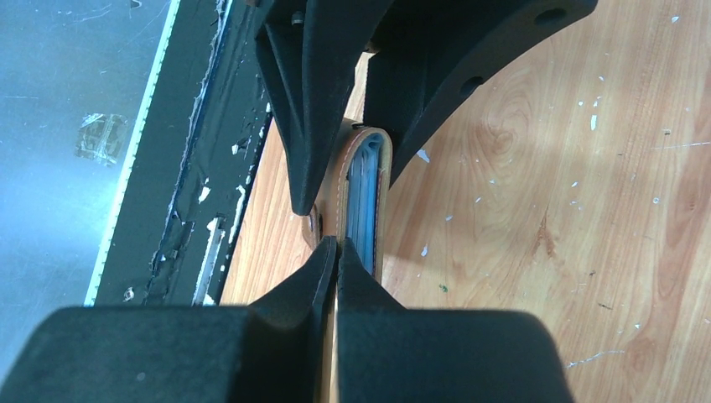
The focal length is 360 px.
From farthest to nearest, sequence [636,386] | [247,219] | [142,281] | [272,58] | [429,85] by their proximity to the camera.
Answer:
[142,281], [247,219], [636,386], [272,58], [429,85]

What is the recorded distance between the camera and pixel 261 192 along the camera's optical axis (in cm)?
27.4

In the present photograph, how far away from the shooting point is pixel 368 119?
160 millimetres

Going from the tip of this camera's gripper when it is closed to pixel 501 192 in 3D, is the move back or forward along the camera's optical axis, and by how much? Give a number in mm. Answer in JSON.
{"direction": "forward", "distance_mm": 72}

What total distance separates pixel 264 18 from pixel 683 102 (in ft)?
0.74

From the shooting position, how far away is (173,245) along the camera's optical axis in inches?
11.52

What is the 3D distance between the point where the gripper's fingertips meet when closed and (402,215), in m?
0.10

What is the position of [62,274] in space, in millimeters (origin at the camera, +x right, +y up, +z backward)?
(-265, -68, -327)

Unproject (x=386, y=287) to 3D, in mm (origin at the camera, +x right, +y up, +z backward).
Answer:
(23, -58, -238)

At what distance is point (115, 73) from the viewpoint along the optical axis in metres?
0.33

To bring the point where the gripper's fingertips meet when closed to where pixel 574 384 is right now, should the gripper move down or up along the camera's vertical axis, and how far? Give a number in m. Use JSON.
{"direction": "down", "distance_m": 0.084}

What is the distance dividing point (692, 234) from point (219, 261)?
30.0 cm

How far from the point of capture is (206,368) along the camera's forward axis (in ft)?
0.10

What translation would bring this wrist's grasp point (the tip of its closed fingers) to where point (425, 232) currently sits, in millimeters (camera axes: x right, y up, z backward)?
(53, -2, -84)

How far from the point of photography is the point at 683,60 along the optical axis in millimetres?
199

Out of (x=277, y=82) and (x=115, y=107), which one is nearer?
(x=277, y=82)

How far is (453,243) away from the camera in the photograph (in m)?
0.23

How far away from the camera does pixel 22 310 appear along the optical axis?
338 mm

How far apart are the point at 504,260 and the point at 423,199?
0.201 feet

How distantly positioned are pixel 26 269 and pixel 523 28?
448 millimetres

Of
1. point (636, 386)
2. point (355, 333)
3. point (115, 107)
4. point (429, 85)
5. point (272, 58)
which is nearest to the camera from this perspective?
point (355, 333)

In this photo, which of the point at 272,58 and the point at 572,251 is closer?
the point at 272,58

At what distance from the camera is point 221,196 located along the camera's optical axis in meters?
0.28

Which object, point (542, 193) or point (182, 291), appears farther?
point (182, 291)

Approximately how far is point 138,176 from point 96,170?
5.2cm

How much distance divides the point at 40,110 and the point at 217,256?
0.844 feet

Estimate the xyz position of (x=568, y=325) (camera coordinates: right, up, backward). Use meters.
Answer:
(0.123, -0.072, -0.204)
